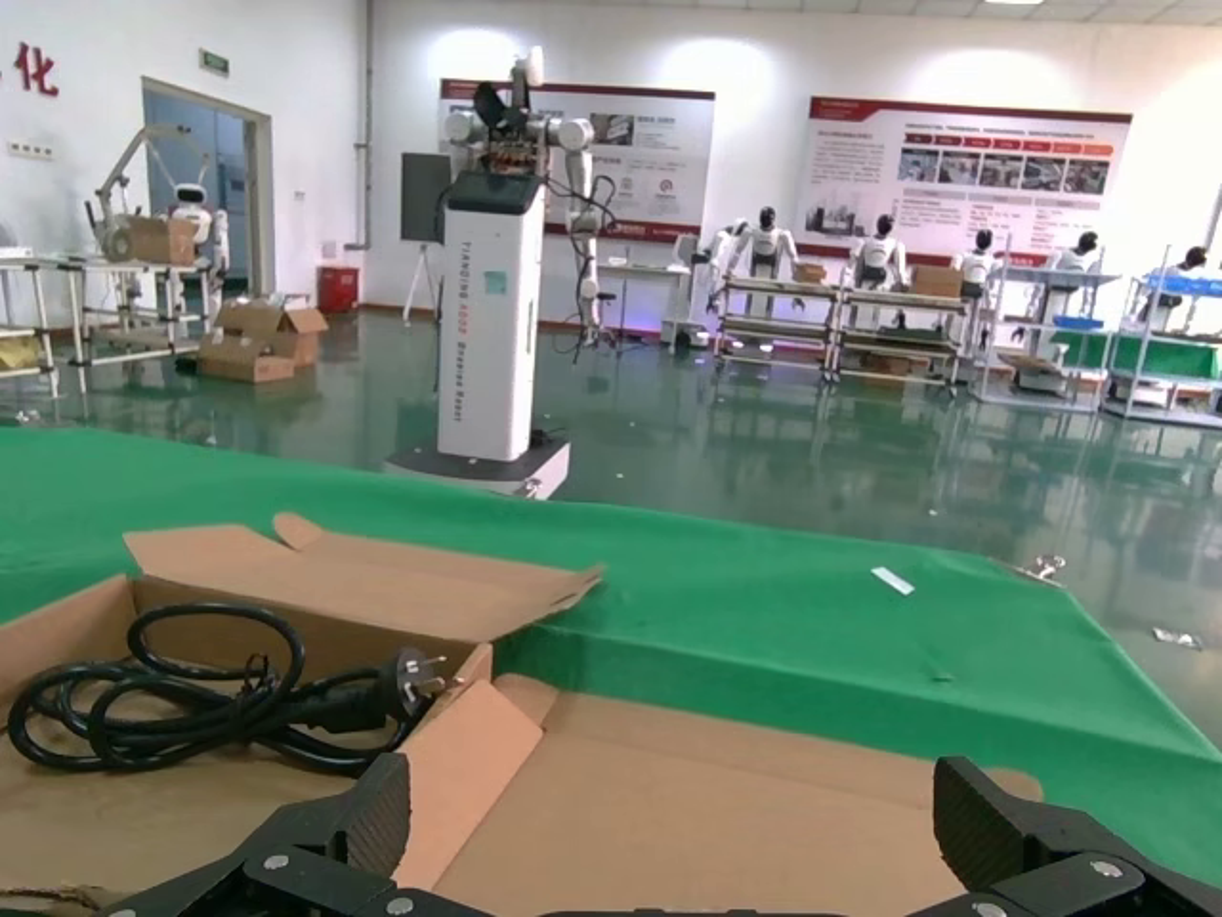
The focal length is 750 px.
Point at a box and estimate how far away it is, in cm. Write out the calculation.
Pixel: (930, 281)
Endpoints: (913, 278), (962, 285)
Span in pixels = √((962 − 913)² + (285 − 278)²) = 49 px
Physical span ≈ 36.2 cm
Depth = focal length × physical span ÷ span in pixels = 750 × 36.2 ÷ 49 = 554.1 cm
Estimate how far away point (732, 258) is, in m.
6.023
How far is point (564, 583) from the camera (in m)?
0.587
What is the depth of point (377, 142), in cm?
678.2
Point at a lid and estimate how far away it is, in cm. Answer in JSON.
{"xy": [388, 583], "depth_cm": 56.7}
